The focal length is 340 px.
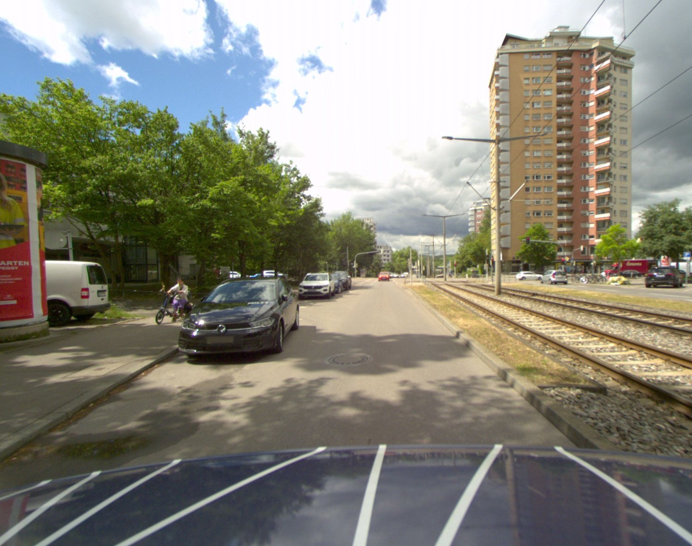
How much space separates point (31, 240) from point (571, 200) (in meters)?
90.1

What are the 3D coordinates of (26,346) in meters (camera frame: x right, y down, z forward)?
(-6.72, 1.58, 8.16)

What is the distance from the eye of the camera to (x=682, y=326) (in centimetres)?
860

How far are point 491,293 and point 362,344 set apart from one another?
16.1m

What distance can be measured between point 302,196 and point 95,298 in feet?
83.1

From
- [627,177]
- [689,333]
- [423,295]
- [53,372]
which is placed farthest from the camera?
[627,177]

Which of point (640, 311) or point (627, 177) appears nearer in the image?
point (640, 311)

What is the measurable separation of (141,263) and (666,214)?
50417 mm

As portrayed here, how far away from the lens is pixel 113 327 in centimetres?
1083

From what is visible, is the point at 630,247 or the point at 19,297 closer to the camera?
the point at 19,297

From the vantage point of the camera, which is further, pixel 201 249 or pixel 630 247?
pixel 630 247

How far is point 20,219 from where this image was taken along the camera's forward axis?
8.14m

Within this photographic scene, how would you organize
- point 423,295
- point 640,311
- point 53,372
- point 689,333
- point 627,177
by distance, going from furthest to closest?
point 627,177 > point 423,295 > point 640,311 > point 689,333 > point 53,372

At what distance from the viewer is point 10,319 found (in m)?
7.98

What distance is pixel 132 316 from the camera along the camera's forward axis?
45.4 ft

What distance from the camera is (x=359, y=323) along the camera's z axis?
35.2 ft

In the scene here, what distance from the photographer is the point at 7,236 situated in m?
7.93

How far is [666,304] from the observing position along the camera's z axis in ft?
39.3

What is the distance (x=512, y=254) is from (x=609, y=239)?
1849 inches

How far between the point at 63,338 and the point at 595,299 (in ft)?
63.7

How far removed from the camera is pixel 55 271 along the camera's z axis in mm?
10531

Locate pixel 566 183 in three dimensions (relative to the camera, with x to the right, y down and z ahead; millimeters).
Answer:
(51155, -20634, 73680)

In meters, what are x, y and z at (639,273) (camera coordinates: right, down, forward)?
(51.93, 0.04, 54.77)
